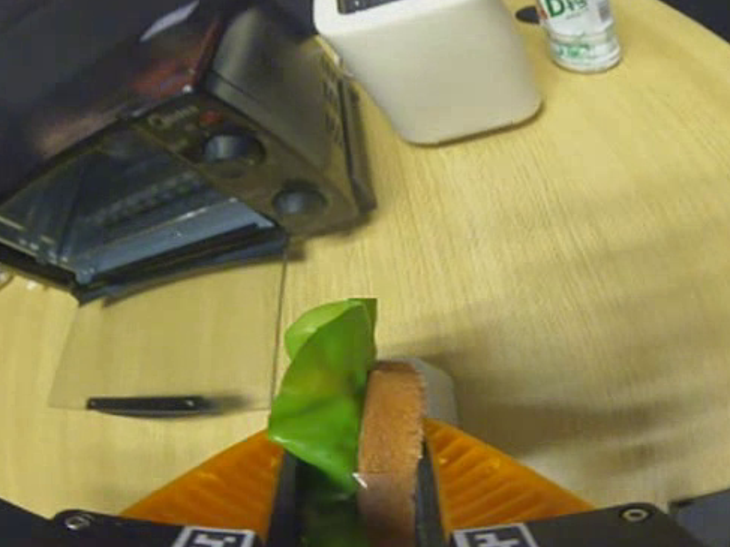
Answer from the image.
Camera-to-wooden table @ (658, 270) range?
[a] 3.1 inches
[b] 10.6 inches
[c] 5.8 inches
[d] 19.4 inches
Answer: b
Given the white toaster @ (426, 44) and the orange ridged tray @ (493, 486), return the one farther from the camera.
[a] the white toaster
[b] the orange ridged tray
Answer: a
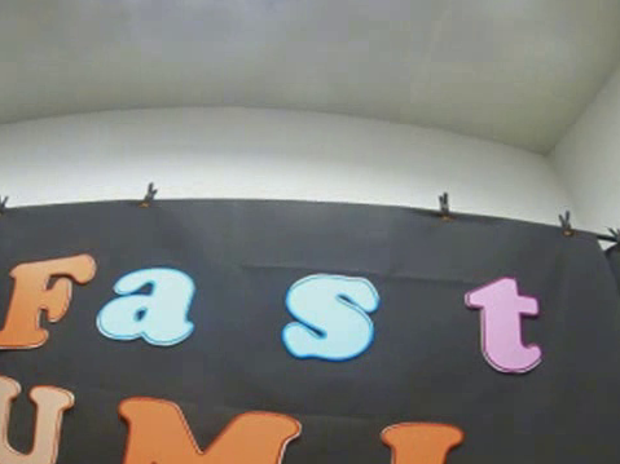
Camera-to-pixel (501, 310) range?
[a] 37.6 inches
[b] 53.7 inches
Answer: a
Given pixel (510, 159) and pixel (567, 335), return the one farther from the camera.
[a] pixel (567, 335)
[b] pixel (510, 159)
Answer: b
